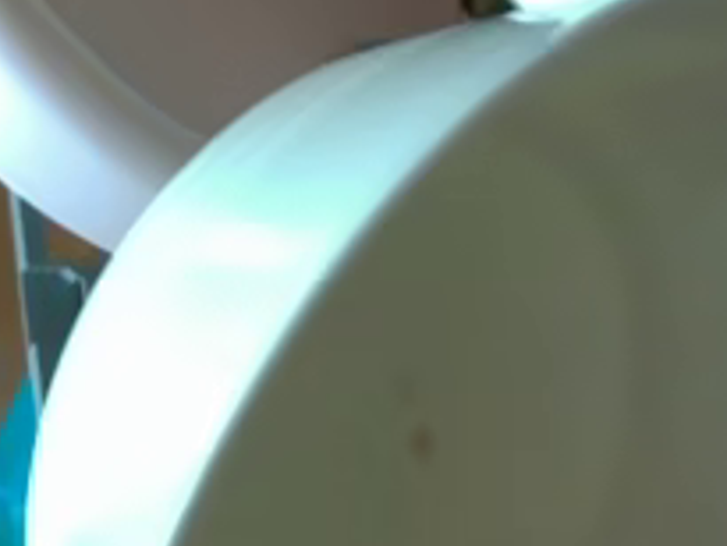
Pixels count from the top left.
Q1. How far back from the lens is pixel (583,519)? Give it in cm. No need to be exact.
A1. Pixel (583,519) sits about 15 cm away.

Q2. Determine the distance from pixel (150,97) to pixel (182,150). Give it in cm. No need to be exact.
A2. It's about 1 cm.

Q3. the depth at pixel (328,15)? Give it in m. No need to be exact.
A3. The depth is 0.25 m.

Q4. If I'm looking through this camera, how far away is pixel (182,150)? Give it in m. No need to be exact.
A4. Its depth is about 0.20 m.

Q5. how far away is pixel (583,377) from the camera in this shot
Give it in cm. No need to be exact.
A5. Depth: 15 cm.

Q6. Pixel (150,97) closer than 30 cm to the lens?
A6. yes

